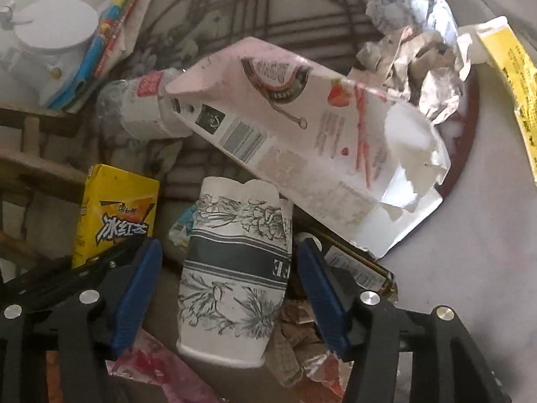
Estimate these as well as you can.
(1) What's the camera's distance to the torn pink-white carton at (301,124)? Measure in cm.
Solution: about 12.8 cm
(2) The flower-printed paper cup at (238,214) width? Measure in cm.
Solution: about 4.6 cm
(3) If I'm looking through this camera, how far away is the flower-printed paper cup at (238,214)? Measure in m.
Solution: about 0.120 m
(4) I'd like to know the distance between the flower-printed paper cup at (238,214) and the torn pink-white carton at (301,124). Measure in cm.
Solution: about 5.2 cm
